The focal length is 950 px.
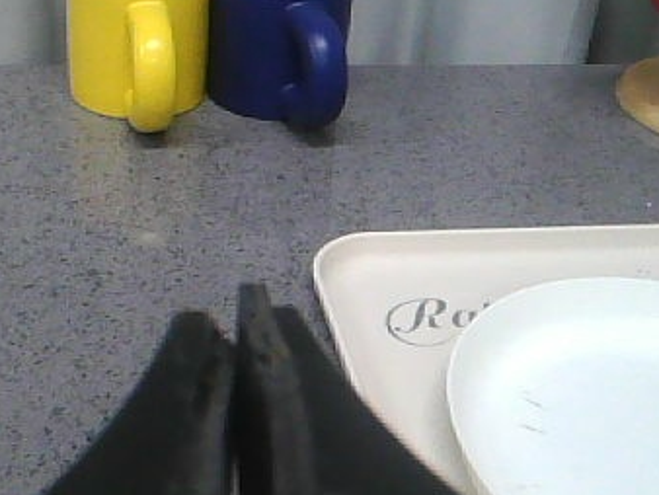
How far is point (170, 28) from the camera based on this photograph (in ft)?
1.72

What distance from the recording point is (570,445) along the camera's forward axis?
0.37 meters

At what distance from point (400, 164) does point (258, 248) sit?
0.12 meters

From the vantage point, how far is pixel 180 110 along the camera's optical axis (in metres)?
0.58

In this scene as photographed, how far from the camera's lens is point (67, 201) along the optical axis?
1.580ft

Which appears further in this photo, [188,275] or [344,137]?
[344,137]

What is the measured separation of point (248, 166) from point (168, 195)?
56mm

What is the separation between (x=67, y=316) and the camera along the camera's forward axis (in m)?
0.40

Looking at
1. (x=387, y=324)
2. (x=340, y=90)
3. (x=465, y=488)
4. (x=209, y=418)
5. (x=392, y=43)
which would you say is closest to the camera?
(x=209, y=418)

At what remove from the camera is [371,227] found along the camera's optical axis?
489mm

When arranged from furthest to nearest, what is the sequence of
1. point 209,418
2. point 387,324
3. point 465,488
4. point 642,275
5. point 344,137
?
point 344,137 > point 642,275 > point 387,324 > point 465,488 > point 209,418

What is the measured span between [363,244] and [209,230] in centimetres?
7.6

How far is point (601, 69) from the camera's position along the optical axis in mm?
703

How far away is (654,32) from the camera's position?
72.4cm

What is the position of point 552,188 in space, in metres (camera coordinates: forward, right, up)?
(0.543, 0.122, 0.034)

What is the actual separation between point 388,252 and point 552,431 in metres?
0.12

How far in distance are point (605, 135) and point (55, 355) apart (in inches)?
14.77

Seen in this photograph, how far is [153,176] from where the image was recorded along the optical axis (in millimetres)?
512

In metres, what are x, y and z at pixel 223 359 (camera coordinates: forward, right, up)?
(0.111, -0.012, -0.013)

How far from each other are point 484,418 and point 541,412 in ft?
0.08

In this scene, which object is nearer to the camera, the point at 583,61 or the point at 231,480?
the point at 231,480

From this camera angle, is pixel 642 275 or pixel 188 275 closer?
pixel 188 275

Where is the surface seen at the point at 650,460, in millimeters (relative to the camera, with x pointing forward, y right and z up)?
(367, 113, -75)
